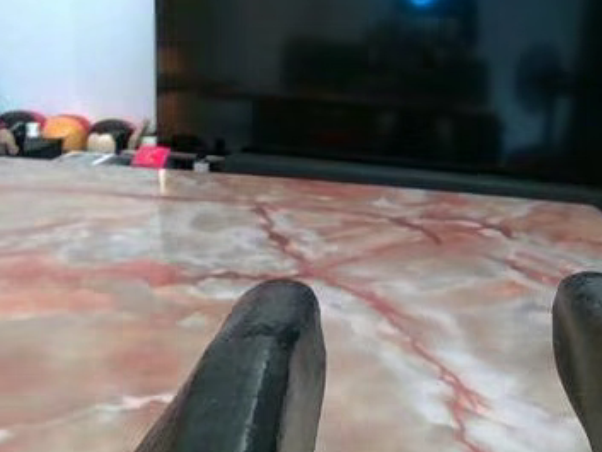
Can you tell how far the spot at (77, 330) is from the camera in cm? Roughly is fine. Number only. 42
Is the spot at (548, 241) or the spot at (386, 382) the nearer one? spot at (386, 382)
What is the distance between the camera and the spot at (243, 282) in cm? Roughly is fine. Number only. 50
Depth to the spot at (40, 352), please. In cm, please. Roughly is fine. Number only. 40
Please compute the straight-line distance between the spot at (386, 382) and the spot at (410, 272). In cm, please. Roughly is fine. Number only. 19
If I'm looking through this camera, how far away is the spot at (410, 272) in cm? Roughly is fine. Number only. 54
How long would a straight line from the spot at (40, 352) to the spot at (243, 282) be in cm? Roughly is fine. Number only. 15
